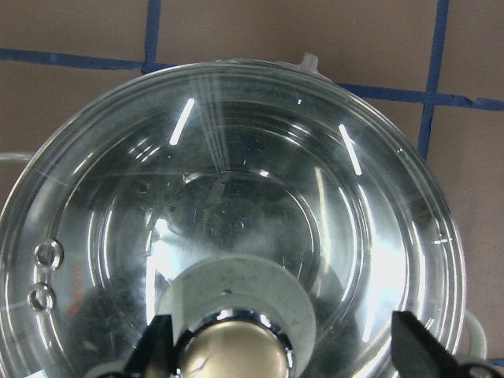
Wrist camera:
Q1. To get my fingers lined up with the lid near (x=233, y=183), which way and how far do I move sideways? Reply in plain English.
A1. About 0.026 m to the left.

Q2. How far should the end effector advance along its axis to be level with the lid near (x=233, y=183)? Reply in plain English.
A2. About 0.091 m, forward only.

